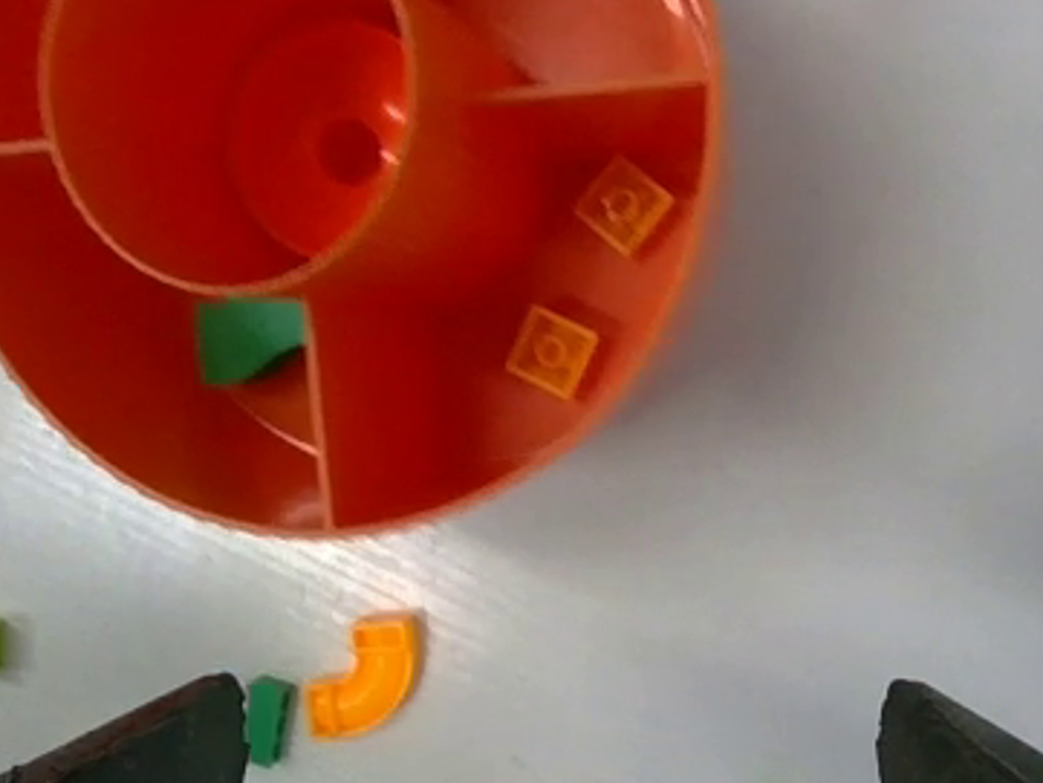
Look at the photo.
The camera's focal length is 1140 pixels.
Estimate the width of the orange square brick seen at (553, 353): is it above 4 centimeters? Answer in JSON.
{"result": false}
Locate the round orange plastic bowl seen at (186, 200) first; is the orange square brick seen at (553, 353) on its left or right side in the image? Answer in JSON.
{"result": "right"}
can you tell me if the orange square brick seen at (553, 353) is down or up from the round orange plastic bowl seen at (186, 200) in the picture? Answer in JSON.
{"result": "down"}
